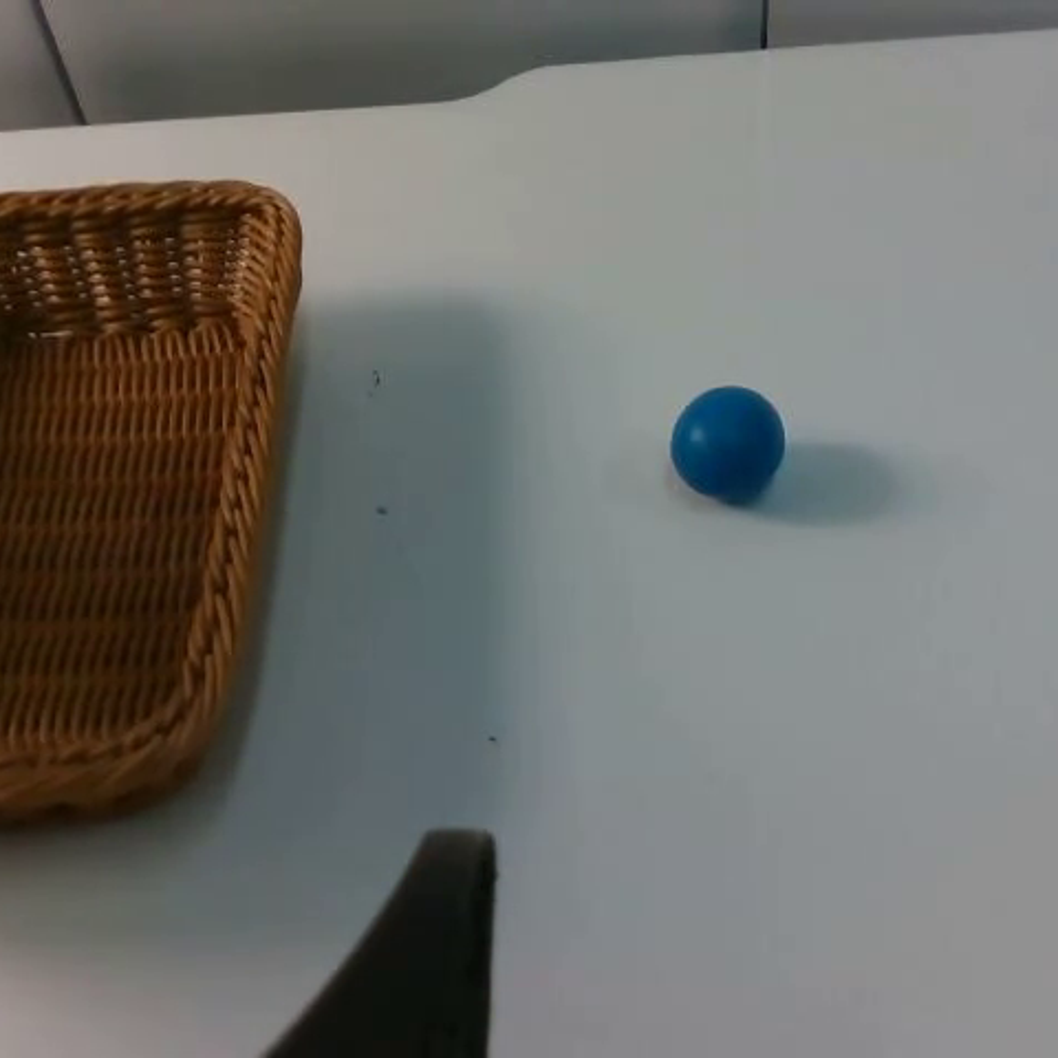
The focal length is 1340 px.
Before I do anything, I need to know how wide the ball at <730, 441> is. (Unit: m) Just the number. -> 0.041
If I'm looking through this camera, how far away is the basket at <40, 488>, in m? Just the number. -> 0.531
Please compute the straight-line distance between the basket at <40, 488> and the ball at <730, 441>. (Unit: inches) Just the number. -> 10.6
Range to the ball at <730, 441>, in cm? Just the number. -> 48.4
